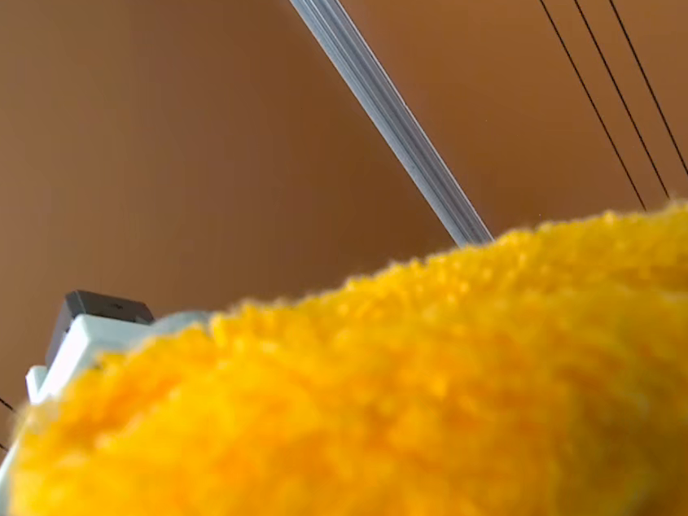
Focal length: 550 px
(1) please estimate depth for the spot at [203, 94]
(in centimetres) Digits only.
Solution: 78.7
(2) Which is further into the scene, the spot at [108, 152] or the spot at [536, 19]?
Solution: spot at [108, 152]
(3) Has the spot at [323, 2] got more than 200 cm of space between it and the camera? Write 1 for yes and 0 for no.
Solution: 0
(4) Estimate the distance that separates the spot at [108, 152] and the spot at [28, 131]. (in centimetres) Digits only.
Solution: 8.3
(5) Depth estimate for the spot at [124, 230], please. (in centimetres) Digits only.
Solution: 75.0
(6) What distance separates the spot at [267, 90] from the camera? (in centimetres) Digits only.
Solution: 82.0
